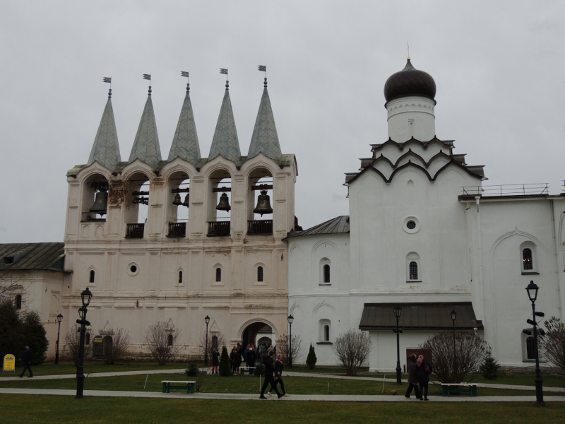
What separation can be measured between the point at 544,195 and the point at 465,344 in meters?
11.2

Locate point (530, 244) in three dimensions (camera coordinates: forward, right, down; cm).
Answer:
(2903, 1235, 163)

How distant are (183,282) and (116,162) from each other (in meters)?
9.85

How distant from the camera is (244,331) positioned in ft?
119

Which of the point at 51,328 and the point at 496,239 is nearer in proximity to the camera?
the point at 496,239

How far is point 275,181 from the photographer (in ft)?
119

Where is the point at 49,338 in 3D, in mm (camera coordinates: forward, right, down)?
(36938, -14776, 7980)

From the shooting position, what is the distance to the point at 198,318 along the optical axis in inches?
1422

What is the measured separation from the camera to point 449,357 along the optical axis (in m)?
20.2

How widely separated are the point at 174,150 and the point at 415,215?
16.8 meters

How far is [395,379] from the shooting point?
25078mm

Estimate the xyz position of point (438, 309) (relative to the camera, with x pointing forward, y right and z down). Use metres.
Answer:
(29.53, 7.92, 4.95)

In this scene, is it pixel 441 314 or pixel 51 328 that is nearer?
pixel 441 314

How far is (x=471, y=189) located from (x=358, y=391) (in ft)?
50.2

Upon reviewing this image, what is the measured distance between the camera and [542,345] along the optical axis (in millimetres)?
25328

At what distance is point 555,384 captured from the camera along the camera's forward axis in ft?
73.2

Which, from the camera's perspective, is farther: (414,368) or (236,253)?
(236,253)

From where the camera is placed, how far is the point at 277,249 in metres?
35.5

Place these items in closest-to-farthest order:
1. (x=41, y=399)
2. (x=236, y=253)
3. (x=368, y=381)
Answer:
(x=41, y=399) → (x=368, y=381) → (x=236, y=253)

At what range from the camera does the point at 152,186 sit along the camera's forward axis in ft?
124

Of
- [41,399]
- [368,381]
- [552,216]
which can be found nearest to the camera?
[41,399]

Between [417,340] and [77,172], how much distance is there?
24.6 metres

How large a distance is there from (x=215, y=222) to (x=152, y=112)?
994 cm
